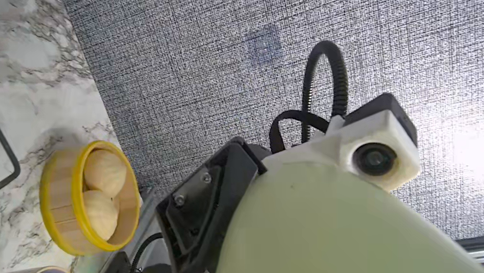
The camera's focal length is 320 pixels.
For the yellow round steamer basket, the width is 161 mm.
